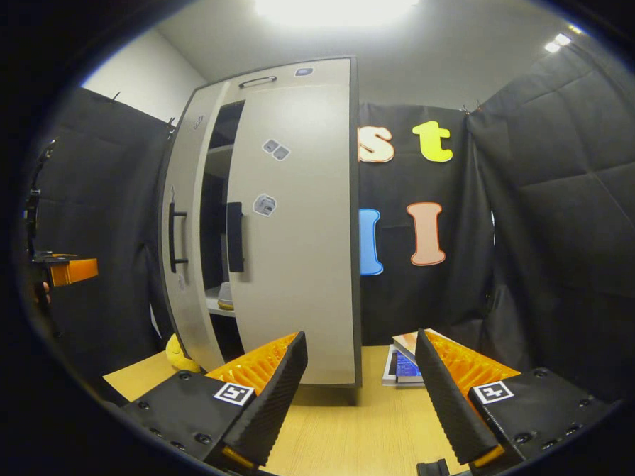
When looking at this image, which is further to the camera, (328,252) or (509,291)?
(509,291)

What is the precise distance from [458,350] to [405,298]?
940 mm

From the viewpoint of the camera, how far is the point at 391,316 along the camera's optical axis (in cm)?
94.5

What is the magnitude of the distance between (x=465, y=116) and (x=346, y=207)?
1230 mm

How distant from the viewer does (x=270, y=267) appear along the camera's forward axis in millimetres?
438

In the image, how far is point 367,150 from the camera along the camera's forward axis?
1.013 m

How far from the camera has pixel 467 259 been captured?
0.904 metres

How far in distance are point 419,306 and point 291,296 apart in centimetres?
75.4

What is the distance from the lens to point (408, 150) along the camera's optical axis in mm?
997

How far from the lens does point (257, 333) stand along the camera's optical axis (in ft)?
1.436

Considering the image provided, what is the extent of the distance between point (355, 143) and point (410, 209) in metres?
0.644

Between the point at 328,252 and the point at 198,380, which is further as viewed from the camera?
the point at 328,252

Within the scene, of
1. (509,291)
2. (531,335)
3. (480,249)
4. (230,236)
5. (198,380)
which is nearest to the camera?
(198,380)

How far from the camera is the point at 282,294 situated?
0.439m

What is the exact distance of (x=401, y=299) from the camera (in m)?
0.946

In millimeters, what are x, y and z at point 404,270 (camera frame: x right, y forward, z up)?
(388, 953, -168)

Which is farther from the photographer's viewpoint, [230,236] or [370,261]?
[370,261]

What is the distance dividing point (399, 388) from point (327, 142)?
777mm

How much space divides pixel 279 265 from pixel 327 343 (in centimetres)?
21.3

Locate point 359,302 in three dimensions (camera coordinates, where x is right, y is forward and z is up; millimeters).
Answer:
(81, 436, -149)

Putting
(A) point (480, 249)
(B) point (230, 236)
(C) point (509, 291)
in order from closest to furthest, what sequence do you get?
1. (B) point (230, 236)
2. (C) point (509, 291)
3. (A) point (480, 249)

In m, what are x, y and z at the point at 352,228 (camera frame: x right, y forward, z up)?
(0.068, 0.434, 0.022)

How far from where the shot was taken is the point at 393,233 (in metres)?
0.970
